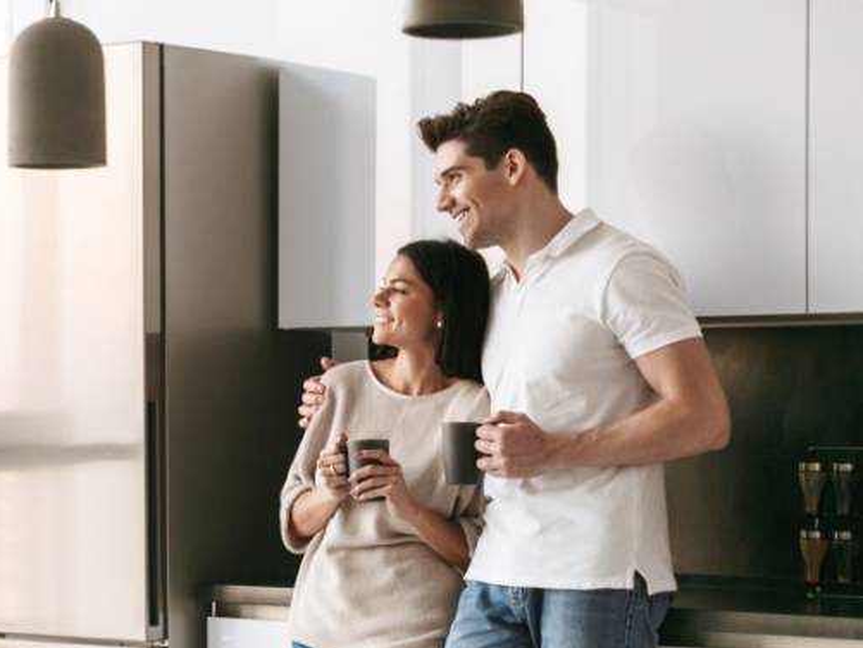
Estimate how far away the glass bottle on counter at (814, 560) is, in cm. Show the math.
Opposite edges: (813, 528), (813, 591)
True size ≈ 11.5 cm
Size in the image = 591 − 528 = 63 px
Focal length ≈ 1930 px
Depth = focal length × true size ÷ size in the image = 1930 × 11.5 ÷ 63 = 352.3 cm
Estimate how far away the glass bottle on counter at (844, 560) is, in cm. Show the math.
Opposite edges: (844, 528), (844, 585)
True size ≈ 10.2 cm
Size in the image = 585 − 528 = 57 px
Depth = focal length × true size ÷ size in the image = 1930 × 10.2 ÷ 57 = 345.4 cm
